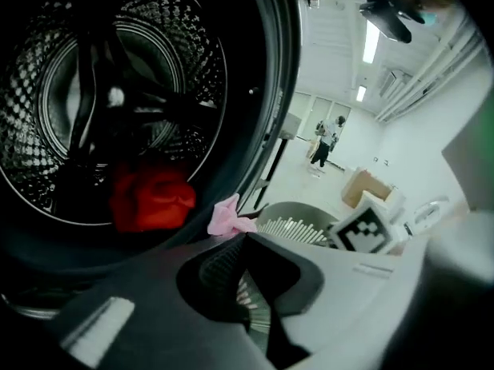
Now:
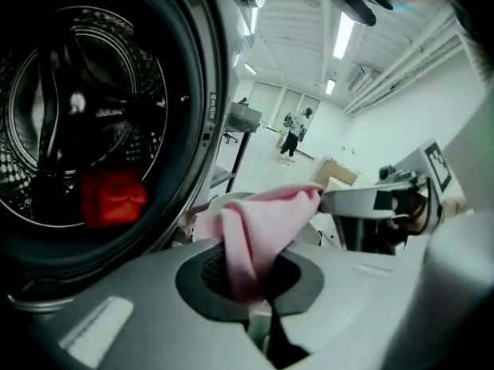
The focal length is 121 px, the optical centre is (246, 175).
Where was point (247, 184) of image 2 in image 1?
[278, 193]
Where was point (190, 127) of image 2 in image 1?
[257, 123]
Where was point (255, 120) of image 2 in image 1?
[294, 126]
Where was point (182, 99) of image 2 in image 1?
[250, 91]
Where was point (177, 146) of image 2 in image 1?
[237, 145]
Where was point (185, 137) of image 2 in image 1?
[249, 135]
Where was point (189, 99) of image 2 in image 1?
[260, 91]
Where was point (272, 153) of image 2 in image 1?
[302, 162]
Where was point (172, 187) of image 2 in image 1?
[227, 191]
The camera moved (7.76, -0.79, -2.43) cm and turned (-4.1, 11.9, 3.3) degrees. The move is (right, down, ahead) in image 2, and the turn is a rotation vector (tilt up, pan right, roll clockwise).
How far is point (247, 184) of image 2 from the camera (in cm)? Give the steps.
Same point in image 1: (278, 193)
Lens distortion: small
Without the rotation = (278, 193) rotated by (4.1, -11.9, -3.3) degrees = (253, 183)
Disparity in x = 253 − 247 = 6 px, too small to triangulate
Depth ≈ 159.7 cm
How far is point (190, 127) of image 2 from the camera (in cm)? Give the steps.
Same point in image 1: (257, 123)
Lens distortion: too large to triangulate
Depth ≈ 20.3 cm
